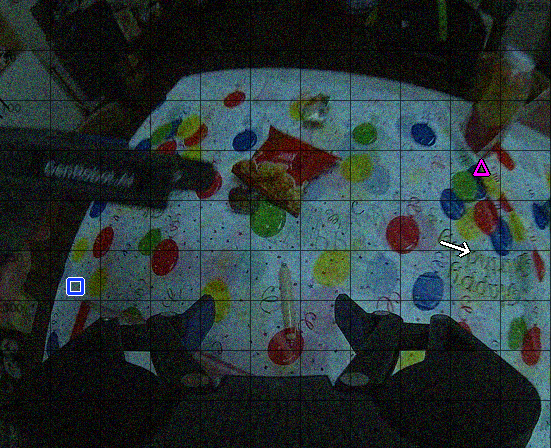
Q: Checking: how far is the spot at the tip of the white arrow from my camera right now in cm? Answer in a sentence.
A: It's roughly 27.5 cm from the lens.
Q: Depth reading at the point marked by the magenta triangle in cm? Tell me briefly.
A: 30.6 cm or so.
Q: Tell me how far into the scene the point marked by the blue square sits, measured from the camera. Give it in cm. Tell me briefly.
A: 33.7 cm from the camera.
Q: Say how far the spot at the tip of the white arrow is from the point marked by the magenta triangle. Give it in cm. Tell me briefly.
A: roughly 13.4 cm
